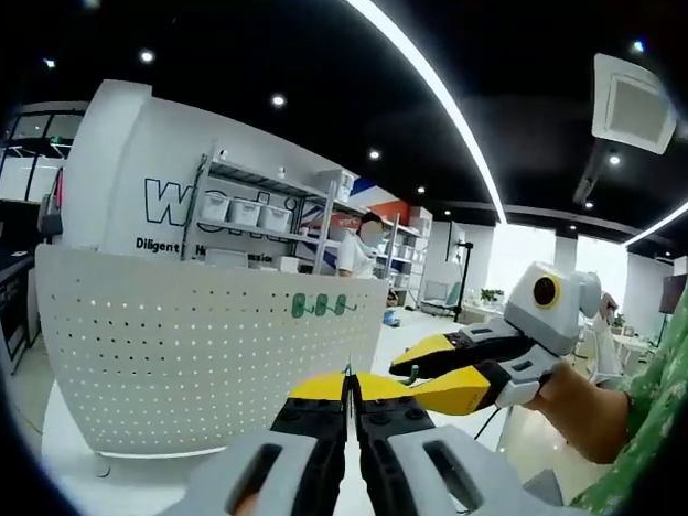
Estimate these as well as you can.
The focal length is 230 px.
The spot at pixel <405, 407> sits 3 in from the camera.
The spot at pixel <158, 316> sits 9 in from the camera.
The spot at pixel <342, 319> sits 19 in from the camera.
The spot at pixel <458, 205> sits 193 in from the camera.
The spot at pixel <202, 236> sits 89 in from the camera.
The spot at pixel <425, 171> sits 155 in from the camera.
